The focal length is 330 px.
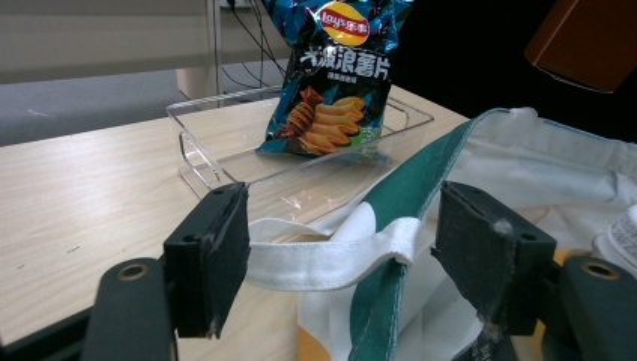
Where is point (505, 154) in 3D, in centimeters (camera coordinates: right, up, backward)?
(14.9, 2.1, -25.8)

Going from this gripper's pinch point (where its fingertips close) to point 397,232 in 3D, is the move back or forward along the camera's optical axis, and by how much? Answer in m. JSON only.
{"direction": "forward", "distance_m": 0.028}

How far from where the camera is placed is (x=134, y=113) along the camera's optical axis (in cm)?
179.9

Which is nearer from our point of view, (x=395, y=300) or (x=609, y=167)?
(x=395, y=300)

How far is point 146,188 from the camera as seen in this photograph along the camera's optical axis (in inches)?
13.31

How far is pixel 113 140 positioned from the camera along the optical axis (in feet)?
1.32

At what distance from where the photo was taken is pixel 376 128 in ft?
1.25

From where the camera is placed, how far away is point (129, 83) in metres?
2.10

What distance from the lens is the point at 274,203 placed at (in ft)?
1.06

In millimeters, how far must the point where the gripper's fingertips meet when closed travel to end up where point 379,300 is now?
52

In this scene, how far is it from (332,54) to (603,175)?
262 mm

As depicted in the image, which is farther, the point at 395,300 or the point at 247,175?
the point at 247,175

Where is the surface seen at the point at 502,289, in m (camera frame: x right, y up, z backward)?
(0.039, -0.023, -0.069)

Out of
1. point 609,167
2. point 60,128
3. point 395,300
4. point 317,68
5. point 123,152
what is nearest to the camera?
point 395,300

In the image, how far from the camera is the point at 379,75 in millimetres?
360

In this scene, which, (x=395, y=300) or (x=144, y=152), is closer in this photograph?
(x=395, y=300)

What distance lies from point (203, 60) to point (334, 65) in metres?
1.45

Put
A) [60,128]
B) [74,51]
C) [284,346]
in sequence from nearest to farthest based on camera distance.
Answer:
[284,346], [74,51], [60,128]

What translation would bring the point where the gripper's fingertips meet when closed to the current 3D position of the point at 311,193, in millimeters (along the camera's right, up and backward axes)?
(-17, -6, -249)

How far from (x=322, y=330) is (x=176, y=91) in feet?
7.35

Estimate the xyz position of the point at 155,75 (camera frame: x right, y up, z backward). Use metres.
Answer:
(-1.133, 0.729, -2.254)

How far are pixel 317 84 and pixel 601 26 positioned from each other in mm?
231

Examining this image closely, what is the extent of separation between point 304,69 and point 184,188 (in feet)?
0.59

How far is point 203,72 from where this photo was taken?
5.570 ft

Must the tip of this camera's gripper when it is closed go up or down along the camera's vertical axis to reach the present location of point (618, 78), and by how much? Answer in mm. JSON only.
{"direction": "up", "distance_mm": 69}

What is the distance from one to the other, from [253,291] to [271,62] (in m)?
1.88

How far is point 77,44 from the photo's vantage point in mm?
1245
